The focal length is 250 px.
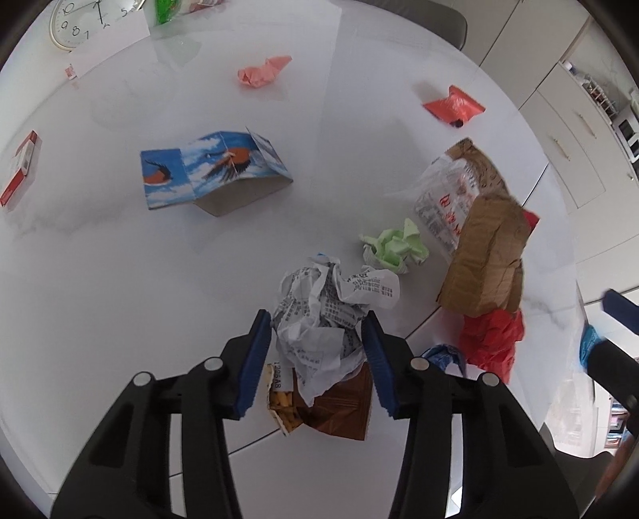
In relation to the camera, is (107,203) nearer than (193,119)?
Yes

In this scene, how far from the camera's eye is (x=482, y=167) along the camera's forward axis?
0.15m

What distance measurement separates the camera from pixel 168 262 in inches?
5.88

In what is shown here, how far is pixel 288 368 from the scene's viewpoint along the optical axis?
12.3cm

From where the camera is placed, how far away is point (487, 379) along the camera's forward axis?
6.2 cm

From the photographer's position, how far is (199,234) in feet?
0.52

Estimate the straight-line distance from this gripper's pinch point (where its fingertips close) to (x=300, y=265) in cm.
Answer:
4.4

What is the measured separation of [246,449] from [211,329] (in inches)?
3.32

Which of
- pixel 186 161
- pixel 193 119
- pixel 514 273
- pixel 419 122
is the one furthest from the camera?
pixel 419 122

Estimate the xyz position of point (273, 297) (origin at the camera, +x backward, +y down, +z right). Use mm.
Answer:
(-152, 23, -26)

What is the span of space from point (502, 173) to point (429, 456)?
303mm

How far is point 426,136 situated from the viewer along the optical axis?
0.695 feet

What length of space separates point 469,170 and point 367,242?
0.337ft

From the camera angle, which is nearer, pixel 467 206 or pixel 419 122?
pixel 467 206

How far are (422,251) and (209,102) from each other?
0.24 metres

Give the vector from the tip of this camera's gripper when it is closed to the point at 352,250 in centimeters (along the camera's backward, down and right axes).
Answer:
(-3.6, -4.1, 2.5)

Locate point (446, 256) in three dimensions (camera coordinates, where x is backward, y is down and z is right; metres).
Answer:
(-0.175, -0.003, 0.103)

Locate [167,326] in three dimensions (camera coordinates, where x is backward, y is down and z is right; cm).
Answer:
(-13.8, 4.4, -9.7)

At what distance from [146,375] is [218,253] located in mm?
102

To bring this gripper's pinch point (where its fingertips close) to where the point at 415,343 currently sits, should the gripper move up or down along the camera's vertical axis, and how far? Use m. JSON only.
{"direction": "down", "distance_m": 0.023}

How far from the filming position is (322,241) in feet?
0.55

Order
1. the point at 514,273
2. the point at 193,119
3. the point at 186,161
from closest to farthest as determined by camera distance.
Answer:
the point at 514,273, the point at 186,161, the point at 193,119

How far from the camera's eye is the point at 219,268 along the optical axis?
15.3cm

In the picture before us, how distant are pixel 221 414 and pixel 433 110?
0.32m

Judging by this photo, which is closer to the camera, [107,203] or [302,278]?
[302,278]

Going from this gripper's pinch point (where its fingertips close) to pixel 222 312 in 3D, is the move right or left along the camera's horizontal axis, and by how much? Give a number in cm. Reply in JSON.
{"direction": "left", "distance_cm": 5.8}

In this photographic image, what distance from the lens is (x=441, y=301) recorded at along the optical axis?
0.14 m
